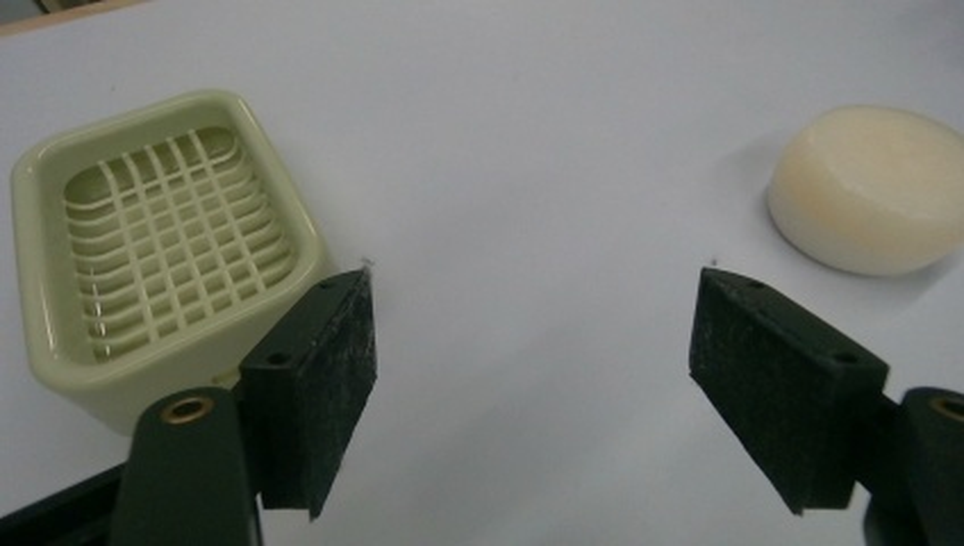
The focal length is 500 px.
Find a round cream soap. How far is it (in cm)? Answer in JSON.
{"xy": [865, 192], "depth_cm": 16.7}
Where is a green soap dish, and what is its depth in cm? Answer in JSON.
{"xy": [171, 246], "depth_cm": 17.5}
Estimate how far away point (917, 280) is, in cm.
18.5
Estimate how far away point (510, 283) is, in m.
0.185
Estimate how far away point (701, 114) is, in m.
0.243
